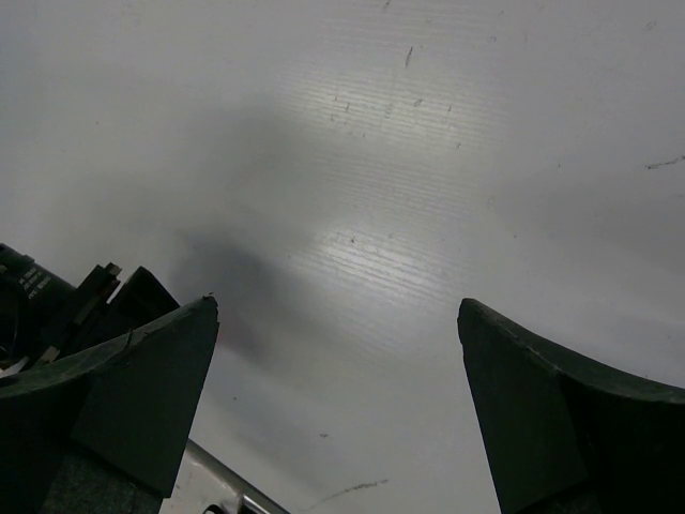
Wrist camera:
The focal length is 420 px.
In camera coordinates, the spot at (146,372) has a depth of 10 cm.
The vector from the spot at (309,269) to the spot at (212,120) has a length of 15 cm.
The image puts the spot at (261,408) at a depth of 36 cm.
